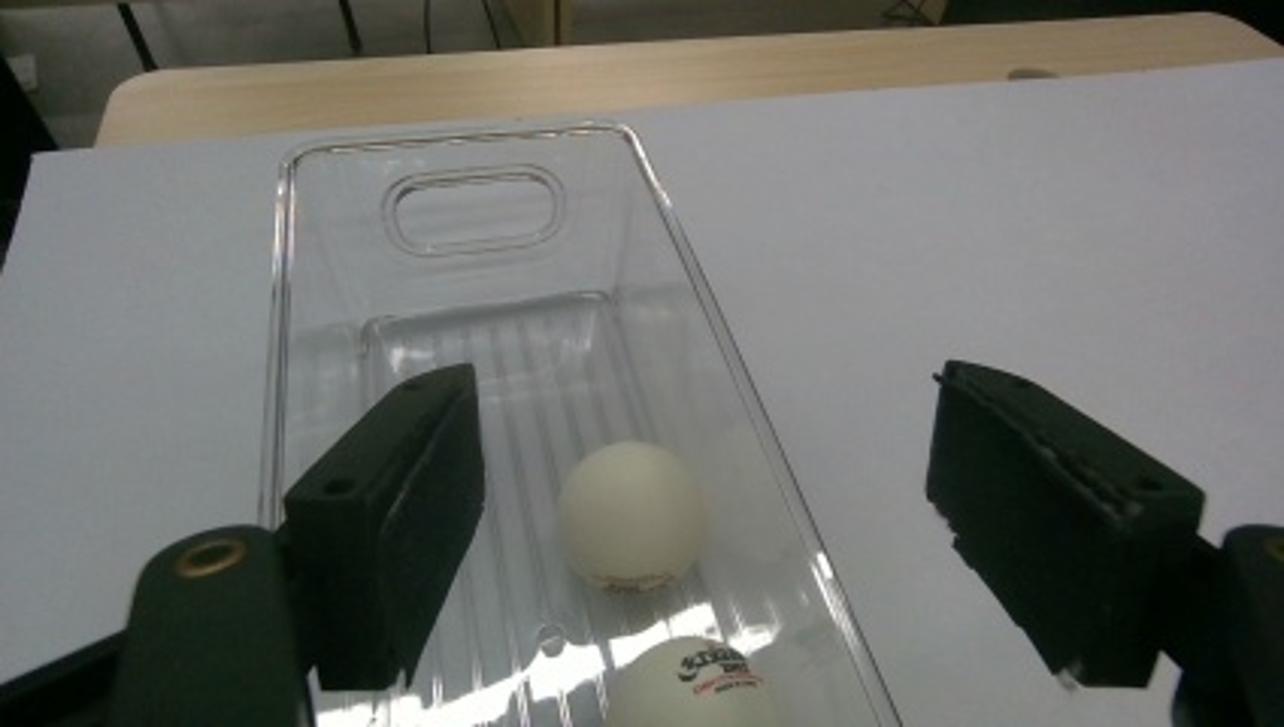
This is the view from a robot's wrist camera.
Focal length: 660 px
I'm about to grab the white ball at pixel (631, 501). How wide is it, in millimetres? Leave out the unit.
38
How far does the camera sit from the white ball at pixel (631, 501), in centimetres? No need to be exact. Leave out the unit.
16
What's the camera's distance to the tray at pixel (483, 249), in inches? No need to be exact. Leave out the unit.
9
